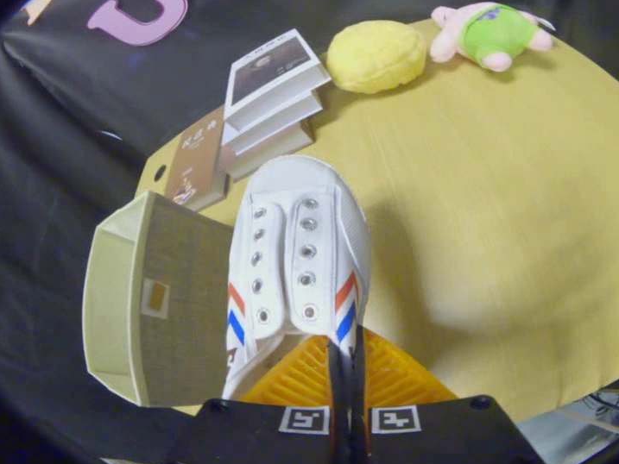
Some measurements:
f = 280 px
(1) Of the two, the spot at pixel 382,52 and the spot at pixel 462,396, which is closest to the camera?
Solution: the spot at pixel 462,396
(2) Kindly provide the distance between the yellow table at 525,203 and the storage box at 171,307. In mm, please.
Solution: 396 mm
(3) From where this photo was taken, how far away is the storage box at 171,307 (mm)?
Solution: 264 mm
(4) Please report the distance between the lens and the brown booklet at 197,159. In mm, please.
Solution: 534 mm
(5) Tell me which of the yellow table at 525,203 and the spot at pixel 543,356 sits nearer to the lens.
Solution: the spot at pixel 543,356
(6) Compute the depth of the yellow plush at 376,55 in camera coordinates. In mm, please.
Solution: 324 mm
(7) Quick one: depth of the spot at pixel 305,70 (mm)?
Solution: 341 mm
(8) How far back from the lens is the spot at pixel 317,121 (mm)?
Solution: 449 mm
